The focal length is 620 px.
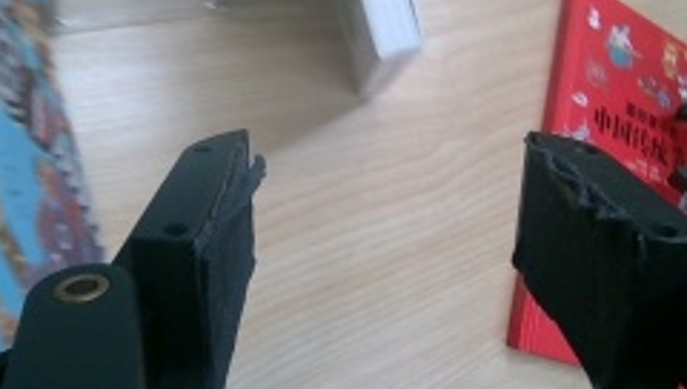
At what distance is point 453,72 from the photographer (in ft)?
1.194

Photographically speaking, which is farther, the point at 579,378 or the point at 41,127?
the point at 579,378

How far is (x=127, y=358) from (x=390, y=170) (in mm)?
283

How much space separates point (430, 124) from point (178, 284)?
29.0cm

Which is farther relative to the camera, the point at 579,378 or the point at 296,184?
the point at 579,378

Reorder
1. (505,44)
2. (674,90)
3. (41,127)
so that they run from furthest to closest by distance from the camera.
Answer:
1. (674,90)
2. (505,44)
3. (41,127)

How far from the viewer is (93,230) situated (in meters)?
0.253

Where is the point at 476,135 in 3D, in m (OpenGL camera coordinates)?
(0.078, 0.035, -0.368)

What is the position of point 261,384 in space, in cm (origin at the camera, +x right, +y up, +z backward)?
(-3.8, -8.9, -29.3)

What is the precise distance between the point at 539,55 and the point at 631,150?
8.9 cm

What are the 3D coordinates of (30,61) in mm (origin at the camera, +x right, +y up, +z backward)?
(-118, 50, -227)

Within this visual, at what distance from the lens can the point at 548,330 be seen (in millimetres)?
364

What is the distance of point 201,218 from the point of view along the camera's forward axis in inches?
3.09

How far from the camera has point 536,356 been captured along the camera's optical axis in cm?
37.3

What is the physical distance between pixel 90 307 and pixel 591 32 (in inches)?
16.11

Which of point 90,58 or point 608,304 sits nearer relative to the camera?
point 608,304

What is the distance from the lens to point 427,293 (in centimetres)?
34.1

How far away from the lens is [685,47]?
456 mm

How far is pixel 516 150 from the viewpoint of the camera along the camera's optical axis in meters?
0.382

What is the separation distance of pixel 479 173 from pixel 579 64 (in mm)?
107

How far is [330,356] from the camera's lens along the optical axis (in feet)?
1.019

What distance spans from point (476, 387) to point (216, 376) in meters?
0.295

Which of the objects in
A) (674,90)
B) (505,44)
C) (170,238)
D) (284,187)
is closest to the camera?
(170,238)
